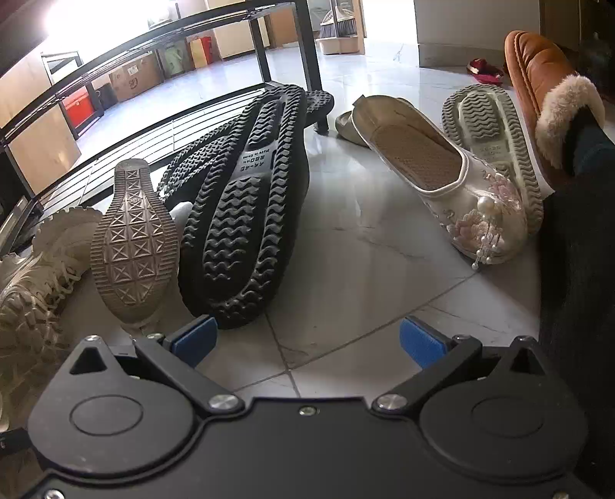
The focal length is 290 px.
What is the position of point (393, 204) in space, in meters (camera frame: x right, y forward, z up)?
(0.099, 0.324, 0.060)

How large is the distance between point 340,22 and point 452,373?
1.56 meters

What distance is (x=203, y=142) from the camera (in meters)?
0.37

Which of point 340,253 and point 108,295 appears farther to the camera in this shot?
point 340,253

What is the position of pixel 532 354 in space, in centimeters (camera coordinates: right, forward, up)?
(7.1, 6.7, -3.1)

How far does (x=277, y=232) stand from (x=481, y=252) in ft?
0.54

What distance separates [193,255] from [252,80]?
1095 mm

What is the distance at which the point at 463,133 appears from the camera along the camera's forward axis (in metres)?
0.31

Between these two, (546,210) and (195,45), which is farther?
(195,45)

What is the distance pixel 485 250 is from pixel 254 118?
0.942ft

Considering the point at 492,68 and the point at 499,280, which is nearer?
the point at 499,280

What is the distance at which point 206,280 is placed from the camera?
0.769 ft

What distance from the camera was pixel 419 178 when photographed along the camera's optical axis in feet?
0.90

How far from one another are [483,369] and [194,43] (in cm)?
308.5

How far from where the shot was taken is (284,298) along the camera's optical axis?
0.846ft

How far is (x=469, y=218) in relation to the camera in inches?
8.27

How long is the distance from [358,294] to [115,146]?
732 mm

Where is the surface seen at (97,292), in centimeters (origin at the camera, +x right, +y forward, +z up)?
(-27.1, 29.3, -4.8)

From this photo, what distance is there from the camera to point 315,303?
249 mm

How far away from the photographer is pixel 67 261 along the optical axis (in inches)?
10.46

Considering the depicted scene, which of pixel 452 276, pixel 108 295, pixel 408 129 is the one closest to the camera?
pixel 108 295

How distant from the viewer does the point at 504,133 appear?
0.892 feet

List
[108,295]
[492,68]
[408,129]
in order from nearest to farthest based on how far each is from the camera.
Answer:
[108,295], [408,129], [492,68]
